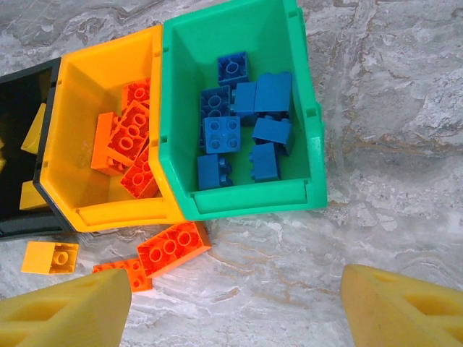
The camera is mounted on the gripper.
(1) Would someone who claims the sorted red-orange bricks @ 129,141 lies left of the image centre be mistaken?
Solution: no
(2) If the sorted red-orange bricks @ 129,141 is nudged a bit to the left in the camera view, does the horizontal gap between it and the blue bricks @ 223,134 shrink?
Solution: no
